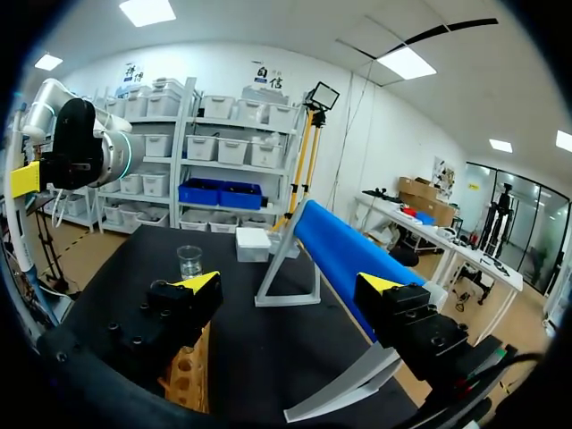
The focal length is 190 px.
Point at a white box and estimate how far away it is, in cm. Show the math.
Pixel: (253, 241)
Opposite edges: (236, 245), (270, 245)
Size in pixels = 270 − 236 = 34 px
Physical size ≈ 10.6 cm
Distance from the camera = focal length × physical size / size in pixels = 190 × 10.6 / 34 = 59.2 cm
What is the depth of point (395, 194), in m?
3.017
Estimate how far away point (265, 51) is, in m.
1.833
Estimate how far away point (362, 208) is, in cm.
286.0
